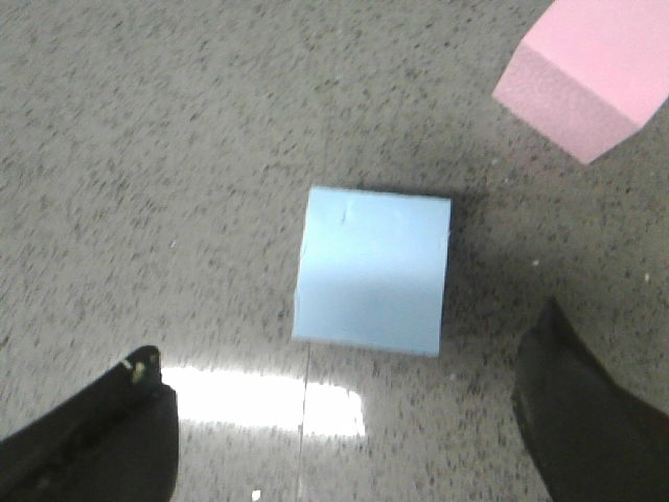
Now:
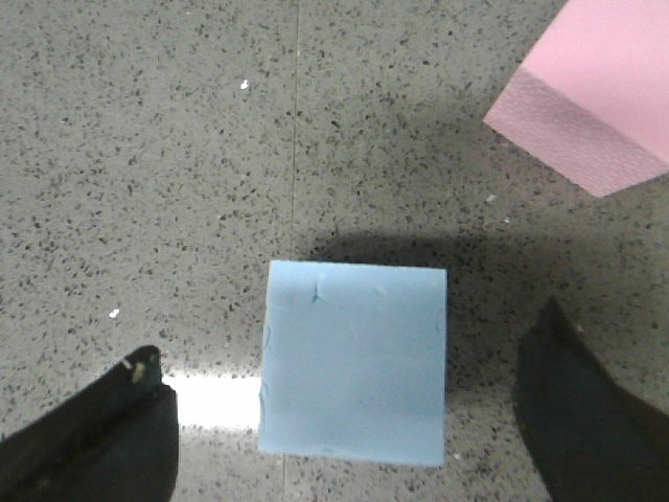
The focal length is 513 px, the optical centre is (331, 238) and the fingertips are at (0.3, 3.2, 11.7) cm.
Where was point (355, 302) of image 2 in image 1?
[375, 224]
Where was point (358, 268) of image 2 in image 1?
[379, 197]
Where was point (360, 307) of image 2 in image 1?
[379, 228]
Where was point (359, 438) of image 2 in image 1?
[372, 330]
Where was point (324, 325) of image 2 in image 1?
[349, 242]
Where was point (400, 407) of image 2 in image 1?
[407, 307]
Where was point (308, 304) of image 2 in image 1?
[338, 225]
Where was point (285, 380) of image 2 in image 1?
[316, 284]
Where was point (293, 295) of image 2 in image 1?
[326, 217]
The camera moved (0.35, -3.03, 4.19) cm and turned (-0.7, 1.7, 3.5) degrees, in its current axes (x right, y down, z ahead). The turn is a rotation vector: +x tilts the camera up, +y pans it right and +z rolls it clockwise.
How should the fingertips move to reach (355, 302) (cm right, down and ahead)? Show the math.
In image 1: (375, 224)
Lens distortion: small
With the camera's turn undone = (375, 224) rotated by (0.7, -1.7, -3.5) degrees = (359, 216)
Shift in y = 216 - 302 = -86 px
Pixels from centre = 216 - 238 = -22 px
Depth = (focal length * move down - pixels from centre * move ahead) / shift = (513 * (-3.03) - (-22) * 4.19) / (-86) = (-1554.39 - (-92.18)) / (-86) = -1462.21 / (-86) = 17.0 cm
Right of the camera = (x - centre x) * depth / focal length = (355 - 331) * 17.0 / 513 = 0.8 cm
Down from the camera = (y - centre y) * depth / focal length = (302 - 238) * 17.0 / 513 = 2.1 cm
Offset = (right, down, depth) - fingertips = (0.8, 2.1, 17.0) - (0.3, 3.2, 11.7) = (0.5, -1.1, 5.3) cm
If I closed now, would that point be between the fingertips? no
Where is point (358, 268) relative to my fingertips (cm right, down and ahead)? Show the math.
In image 1: (379, 197)
Lens distortion: small
With the camera's turn undone = (379, 197) rotated by (0.7, -1.7, -3.5) degrees = (361, 188)
Shift in y = 188 - 268 = -80 px
Pixels from centre = 188 - 238 = -50 px
Depth = (focal length * move down - pixels from centre * move ahead) / shift = (513 * (-3.03) - (-50) * 4.19) / (-80) = (-1554.39 - (-209.5)) / (-80) = -1344.89 / (-80) = 16.8 cm
Right of the camera = (x - centre x) * depth / focal length = (358 - 331) * 16.8 / 513 = 0.9 cm
Down from the camera = (y - centre y) * depth / focal length = (268 - 238) * 16.8 / 513 = 1.0 cm
Offset = (right, down, depth) - fingertips = (0.9, 1.0, 16.8) - (0.3, 3.2, 11.7) = (0.6, -2.2, 5.1) cm
If I closed now, would that point be between the fingertips? no
